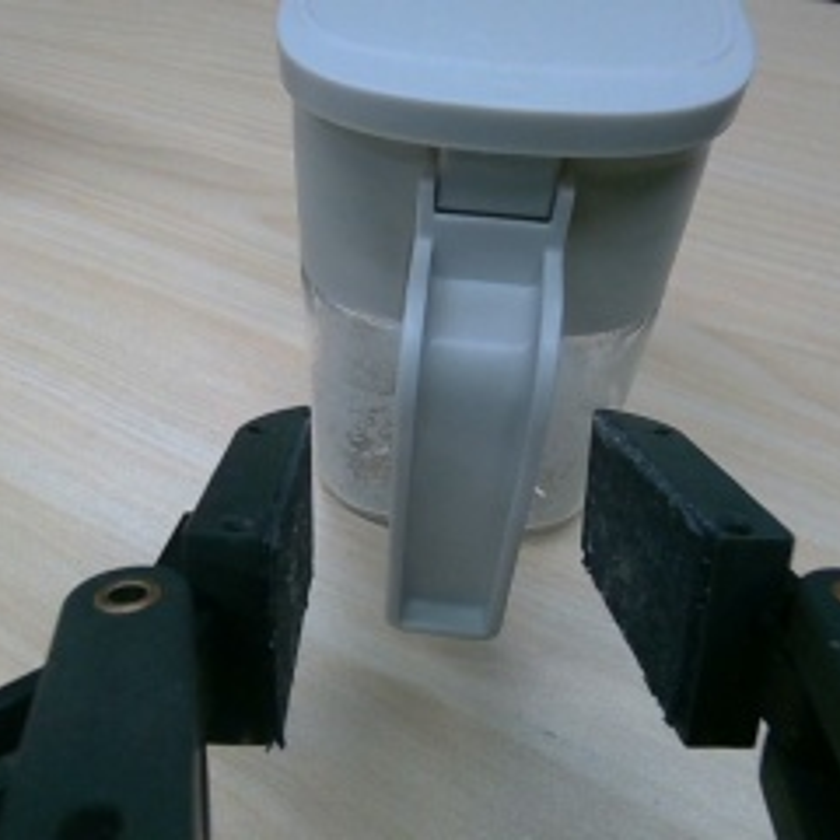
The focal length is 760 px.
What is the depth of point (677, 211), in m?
0.125
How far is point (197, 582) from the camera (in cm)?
7.2
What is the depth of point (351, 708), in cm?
16.0
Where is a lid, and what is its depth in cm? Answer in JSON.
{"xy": [526, 78], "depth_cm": 10.2}
